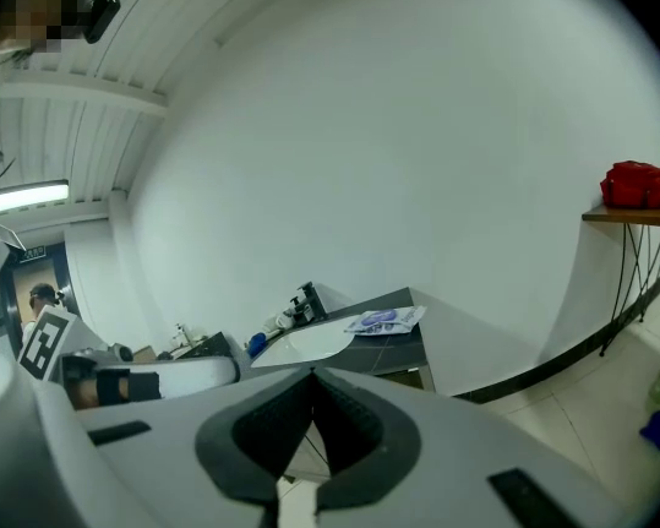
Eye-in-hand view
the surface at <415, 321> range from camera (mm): 408
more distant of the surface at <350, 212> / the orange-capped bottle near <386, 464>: not in view
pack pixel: <386, 321>
